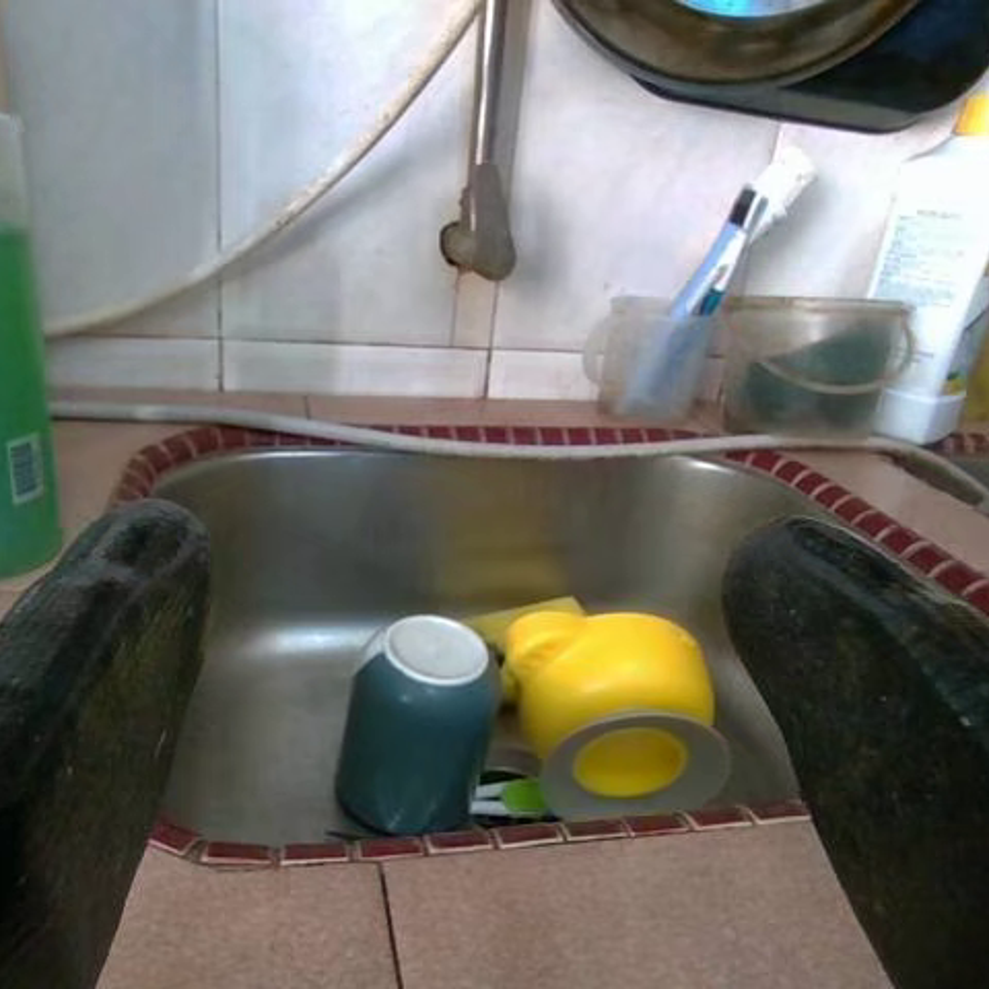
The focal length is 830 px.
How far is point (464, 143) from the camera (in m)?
0.537
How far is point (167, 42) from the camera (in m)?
0.486
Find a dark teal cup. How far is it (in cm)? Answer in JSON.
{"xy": [413, 722], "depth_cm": 40.2}
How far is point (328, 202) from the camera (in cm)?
53.7
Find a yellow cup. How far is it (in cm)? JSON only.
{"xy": [615, 699], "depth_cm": 41.3}
